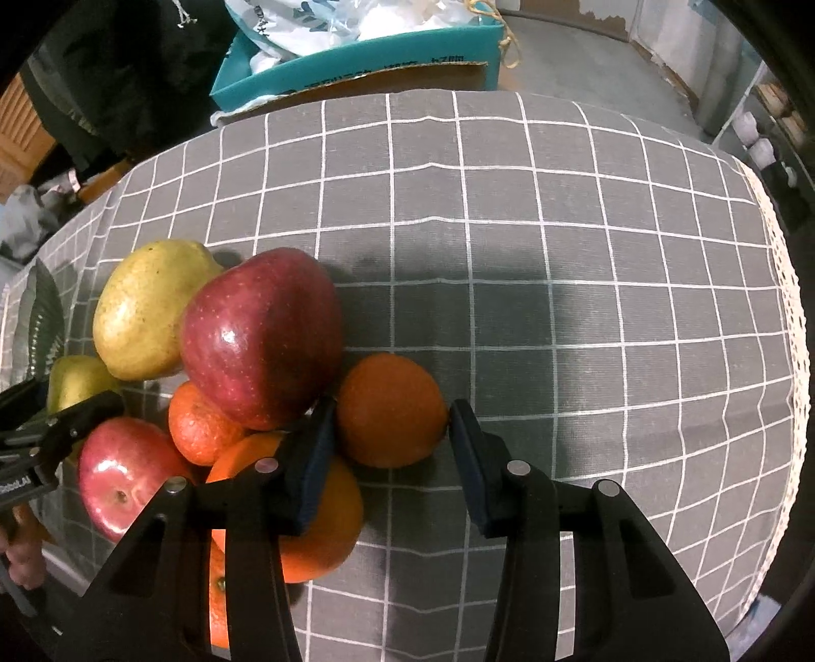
Question: For someone opposite the camera, to bring the orange @ x=391, y=410 closer to the red apple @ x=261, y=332, should I say move it to your left or right? Answer in JSON.
Answer: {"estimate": "right"}

Question: Reading the picture upward from its lower edge, which comes last, the yellow pear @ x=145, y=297 or the orange @ x=391, y=410? Answer in JSON.
Answer: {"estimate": "the yellow pear"}

Question: Which of the yellow pear or the orange @ x=391, y=410 would come nearer the other if slid rightward in the camera's view? Answer in JSON.
Answer: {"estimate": "the yellow pear"}

